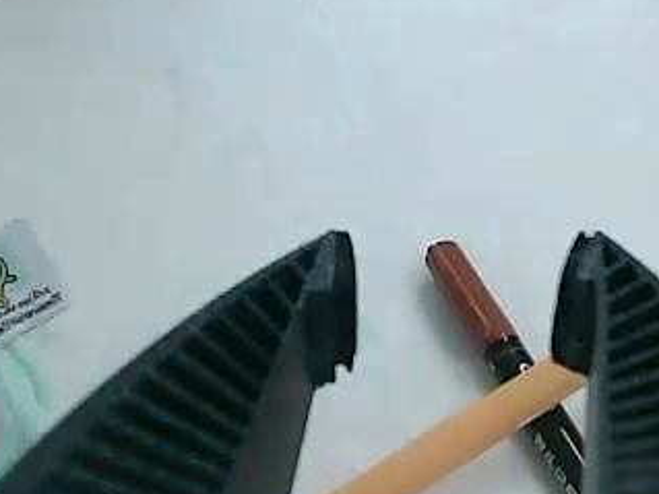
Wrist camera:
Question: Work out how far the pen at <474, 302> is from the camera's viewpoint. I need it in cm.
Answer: Estimated at 27.1 cm.

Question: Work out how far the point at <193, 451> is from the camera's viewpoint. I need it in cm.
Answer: Estimated at 9.9 cm.

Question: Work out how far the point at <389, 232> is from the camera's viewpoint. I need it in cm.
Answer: Estimated at 31.6 cm.

